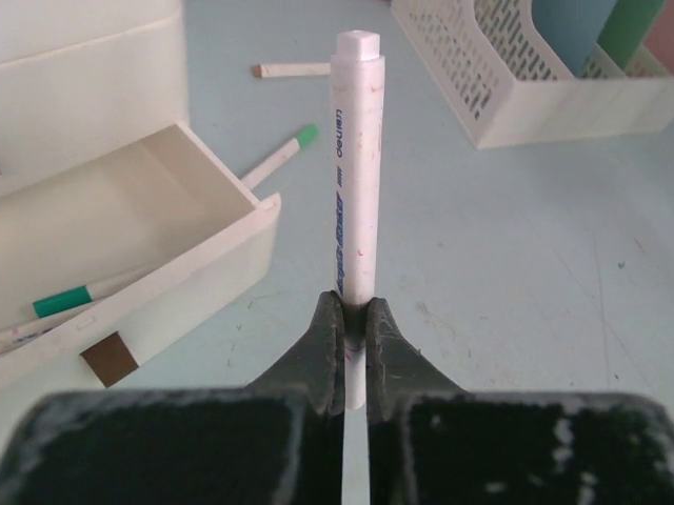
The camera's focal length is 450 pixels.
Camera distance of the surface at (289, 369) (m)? Around 0.090 meters.
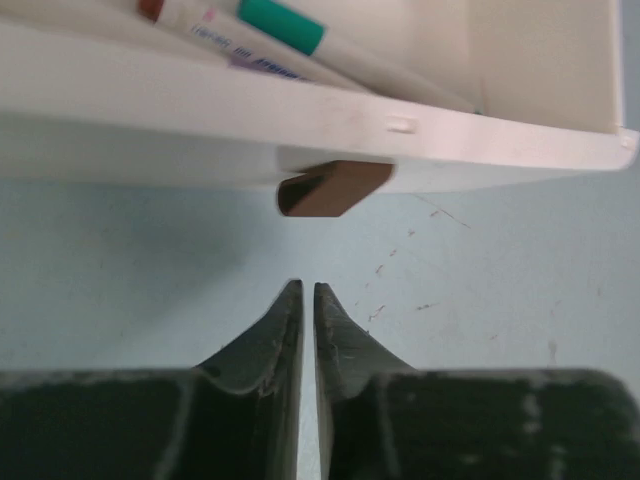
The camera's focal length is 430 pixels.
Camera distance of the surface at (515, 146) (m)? Around 0.132 meters.
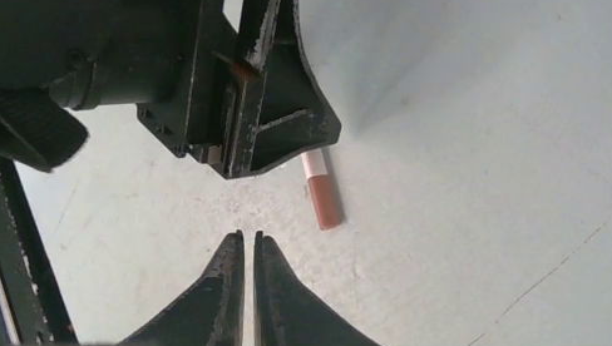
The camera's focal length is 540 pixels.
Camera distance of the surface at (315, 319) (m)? Around 0.088 meters.
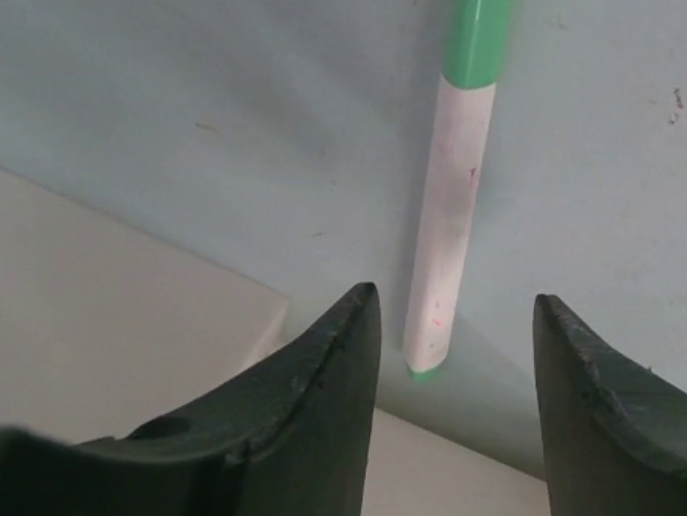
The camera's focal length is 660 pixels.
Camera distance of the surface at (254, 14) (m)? Around 0.156 meters.
